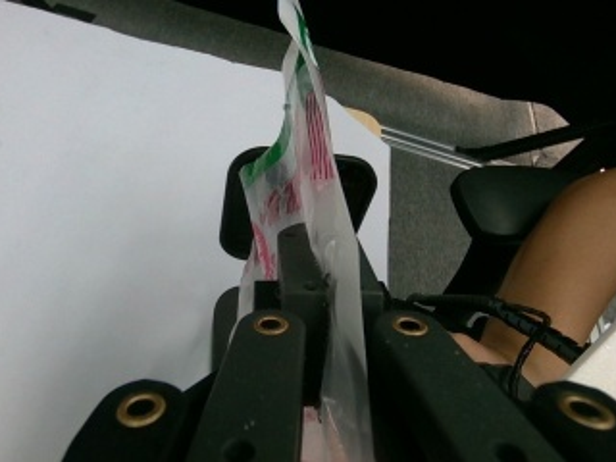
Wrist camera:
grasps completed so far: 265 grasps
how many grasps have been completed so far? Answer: 265 grasps
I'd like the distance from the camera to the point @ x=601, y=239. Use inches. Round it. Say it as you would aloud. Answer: twelve inches
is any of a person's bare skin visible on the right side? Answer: yes, some bare skin can be seen on the right.
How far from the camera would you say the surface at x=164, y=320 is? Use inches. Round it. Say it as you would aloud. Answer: twelve inches
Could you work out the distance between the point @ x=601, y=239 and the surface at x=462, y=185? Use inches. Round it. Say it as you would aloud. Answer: six inches
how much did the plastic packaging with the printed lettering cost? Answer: i can't tell its price from the photo.
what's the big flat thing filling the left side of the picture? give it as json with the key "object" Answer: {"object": "white surface"}
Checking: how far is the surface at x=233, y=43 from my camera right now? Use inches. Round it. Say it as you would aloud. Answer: fifty-six inches
